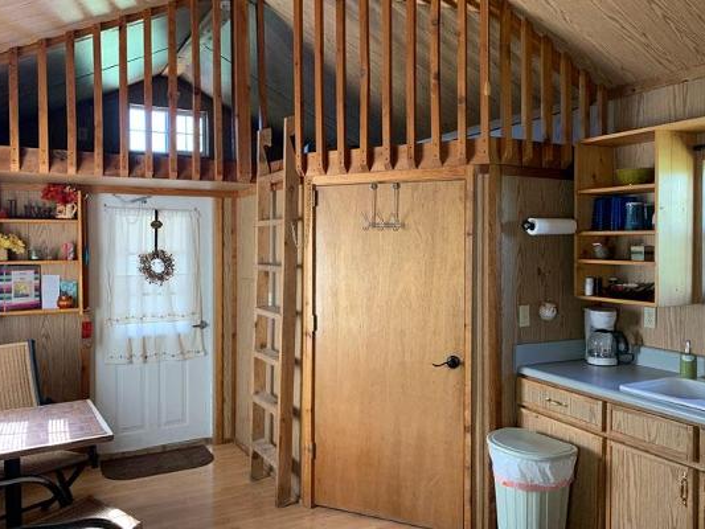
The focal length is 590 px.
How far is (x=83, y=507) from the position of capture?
2.57 meters

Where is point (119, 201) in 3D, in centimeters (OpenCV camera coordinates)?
(-171, -46, 439)

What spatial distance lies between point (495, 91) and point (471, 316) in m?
1.66

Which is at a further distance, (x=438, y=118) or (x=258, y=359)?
(x=258, y=359)

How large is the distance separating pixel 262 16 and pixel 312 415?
2.75 metres

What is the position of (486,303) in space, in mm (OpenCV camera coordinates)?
(702, 205, 3097)

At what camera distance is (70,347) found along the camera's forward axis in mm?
4285

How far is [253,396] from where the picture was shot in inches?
156

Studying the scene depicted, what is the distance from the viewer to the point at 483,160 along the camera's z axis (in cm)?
304

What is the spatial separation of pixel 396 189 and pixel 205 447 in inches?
105

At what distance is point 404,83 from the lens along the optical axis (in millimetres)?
4330

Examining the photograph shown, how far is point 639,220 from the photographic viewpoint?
2.97 meters

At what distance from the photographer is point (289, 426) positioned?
12.0 feet

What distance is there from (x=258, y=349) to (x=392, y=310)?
1.11 m

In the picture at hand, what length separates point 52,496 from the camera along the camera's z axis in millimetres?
3744

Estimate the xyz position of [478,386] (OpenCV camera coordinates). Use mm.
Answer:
(665, 648, 3123)

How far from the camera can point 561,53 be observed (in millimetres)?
3301

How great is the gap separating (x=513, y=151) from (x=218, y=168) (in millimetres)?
1961

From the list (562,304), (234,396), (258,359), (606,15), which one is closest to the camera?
(606,15)

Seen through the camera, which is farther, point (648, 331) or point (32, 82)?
point (32, 82)

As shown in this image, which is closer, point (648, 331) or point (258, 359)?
point (648, 331)

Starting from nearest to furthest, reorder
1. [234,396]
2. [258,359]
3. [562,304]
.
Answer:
1. [562,304]
2. [258,359]
3. [234,396]

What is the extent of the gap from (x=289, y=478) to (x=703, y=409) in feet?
7.61
